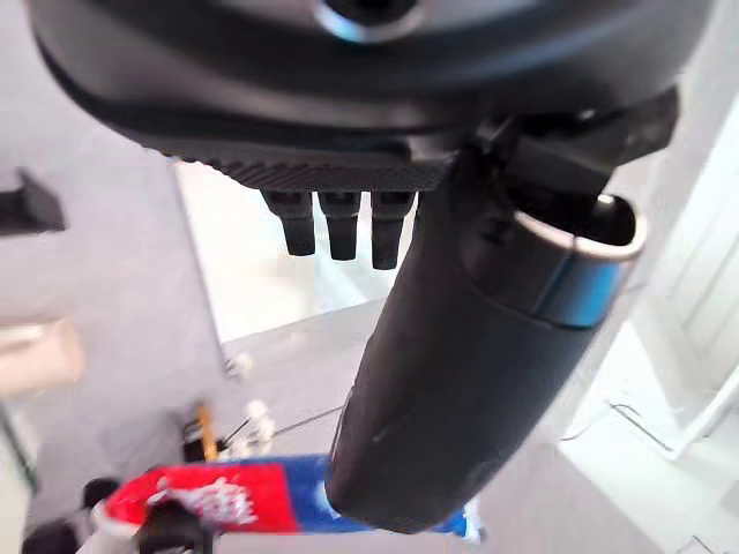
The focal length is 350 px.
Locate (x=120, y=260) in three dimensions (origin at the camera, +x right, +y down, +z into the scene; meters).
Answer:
(-0.346, -0.043, 0.485)

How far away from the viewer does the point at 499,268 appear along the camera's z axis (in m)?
0.064

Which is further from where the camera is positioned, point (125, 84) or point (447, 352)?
point (447, 352)

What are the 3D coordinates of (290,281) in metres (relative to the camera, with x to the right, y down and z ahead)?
(-0.144, -0.018, 0.629)

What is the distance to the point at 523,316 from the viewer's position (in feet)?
0.215

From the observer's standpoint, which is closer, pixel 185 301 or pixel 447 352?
pixel 447 352

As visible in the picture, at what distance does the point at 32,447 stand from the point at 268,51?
754 mm

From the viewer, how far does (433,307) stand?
7.5cm

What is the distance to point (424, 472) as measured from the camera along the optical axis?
0.090 metres

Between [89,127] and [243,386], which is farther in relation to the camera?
[243,386]

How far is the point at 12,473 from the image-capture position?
0.493 metres

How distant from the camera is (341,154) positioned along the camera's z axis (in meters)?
0.057

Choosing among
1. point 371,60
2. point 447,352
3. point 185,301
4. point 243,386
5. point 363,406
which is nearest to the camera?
point 371,60

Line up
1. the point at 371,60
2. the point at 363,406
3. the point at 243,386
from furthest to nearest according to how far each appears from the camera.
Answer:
the point at 243,386, the point at 363,406, the point at 371,60

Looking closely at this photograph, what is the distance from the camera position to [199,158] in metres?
0.060

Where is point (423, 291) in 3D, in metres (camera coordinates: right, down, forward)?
(0.012, 0.000, 0.077)

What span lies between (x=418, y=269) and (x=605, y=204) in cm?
3.6

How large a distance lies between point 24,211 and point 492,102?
47.3cm

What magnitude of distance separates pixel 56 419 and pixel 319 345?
432mm

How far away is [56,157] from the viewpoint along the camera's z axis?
0.406m

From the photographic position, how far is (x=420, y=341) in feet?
0.259

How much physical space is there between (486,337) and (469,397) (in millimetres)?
15

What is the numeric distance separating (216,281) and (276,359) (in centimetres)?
21.1
